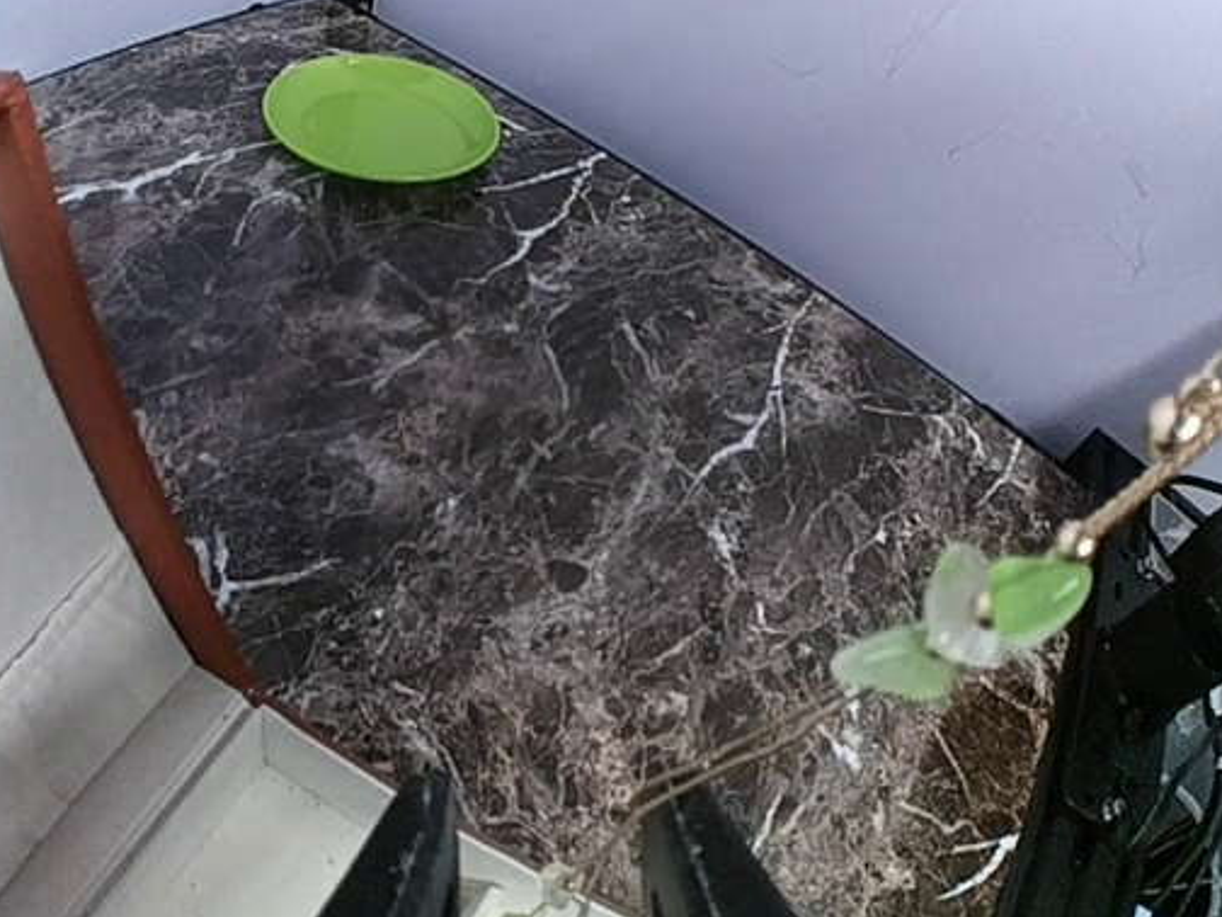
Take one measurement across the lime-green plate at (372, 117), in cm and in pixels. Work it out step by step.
Real size ≈ 15.0 cm
Edge pixels: (262, 104), (498, 133)
Size in pixels = √((498 − 262)² + (133 − 104)²) = 238 px
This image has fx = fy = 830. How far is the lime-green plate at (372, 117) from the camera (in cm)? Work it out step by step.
Depth = focal length × real size / size in pixels = 830 × 15.0 / 238 = 52.3 cm
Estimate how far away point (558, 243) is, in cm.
48.1
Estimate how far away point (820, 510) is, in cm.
39.0
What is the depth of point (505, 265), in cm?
45.5
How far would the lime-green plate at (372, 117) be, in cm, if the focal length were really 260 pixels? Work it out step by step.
Depth = focal length × real size / size in pixels = 260 × 15.0 / 238 = 16.4 cm
